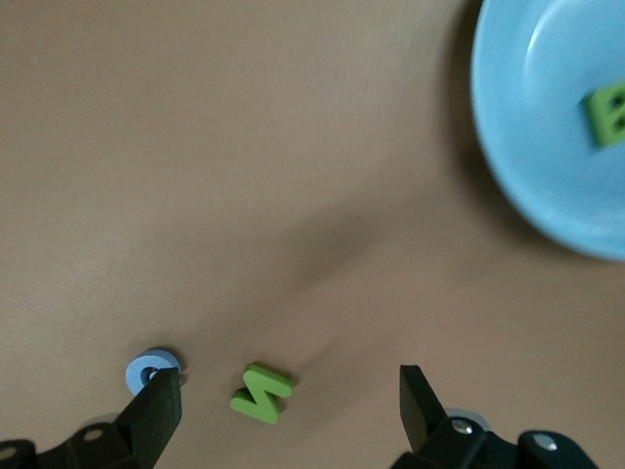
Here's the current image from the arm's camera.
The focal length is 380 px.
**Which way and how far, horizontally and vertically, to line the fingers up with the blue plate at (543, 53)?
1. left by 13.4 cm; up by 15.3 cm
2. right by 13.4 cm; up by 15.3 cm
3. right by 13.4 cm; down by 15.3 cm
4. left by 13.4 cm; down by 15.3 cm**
2

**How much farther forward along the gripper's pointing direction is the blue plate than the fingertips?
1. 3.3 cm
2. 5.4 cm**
2

